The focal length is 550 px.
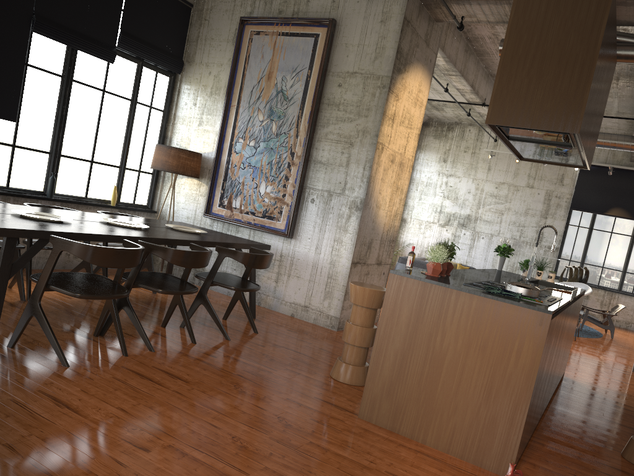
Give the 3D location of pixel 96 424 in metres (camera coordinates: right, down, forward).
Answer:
(-1.40, 1.08, 3.49)

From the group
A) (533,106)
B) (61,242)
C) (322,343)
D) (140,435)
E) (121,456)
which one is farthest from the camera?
(322,343)

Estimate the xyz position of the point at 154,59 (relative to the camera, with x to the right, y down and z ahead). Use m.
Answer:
(-2.51, -3.03, 8.49)

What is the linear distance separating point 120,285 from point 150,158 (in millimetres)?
4581

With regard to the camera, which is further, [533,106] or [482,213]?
[482,213]

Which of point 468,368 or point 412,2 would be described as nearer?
point 468,368

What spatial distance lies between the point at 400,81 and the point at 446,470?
5.37m

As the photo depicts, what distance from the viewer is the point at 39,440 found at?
3168 mm

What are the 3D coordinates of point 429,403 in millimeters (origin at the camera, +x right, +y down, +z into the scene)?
(877, 1148, 4258)

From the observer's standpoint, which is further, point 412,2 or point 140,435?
point 412,2

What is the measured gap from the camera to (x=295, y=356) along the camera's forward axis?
5971 mm

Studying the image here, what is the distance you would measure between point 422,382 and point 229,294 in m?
4.75

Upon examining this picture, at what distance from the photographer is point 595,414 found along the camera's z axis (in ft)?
20.1

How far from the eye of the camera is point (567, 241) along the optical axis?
54.1 ft

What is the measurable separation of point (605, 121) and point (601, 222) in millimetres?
3283

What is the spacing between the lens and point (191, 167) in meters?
8.31

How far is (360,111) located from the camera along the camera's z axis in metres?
7.49

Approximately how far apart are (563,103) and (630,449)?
10.3ft

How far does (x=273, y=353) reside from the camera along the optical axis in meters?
5.89

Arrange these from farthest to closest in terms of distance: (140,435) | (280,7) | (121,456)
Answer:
1. (280,7)
2. (140,435)
3. (121,456)

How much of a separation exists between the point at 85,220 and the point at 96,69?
318 cm

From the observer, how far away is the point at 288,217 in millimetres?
7939

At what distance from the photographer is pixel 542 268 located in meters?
7.78
